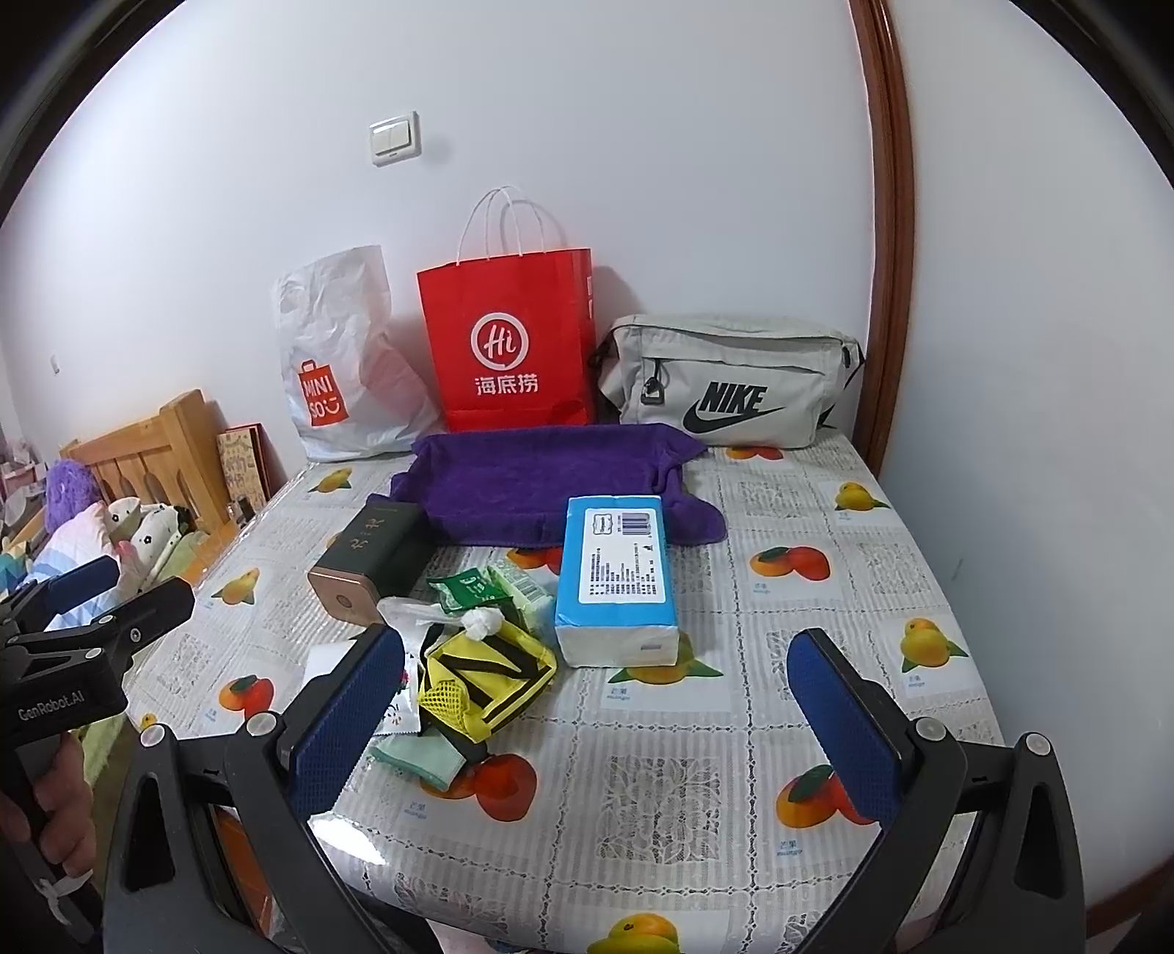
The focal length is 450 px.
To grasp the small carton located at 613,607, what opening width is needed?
8.6 centimeters.

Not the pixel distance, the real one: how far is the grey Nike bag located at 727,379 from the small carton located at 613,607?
38.7 centimeters.

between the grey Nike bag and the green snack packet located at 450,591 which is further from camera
The grey Nike bag.

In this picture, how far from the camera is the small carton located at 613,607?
32.1 centimeters.

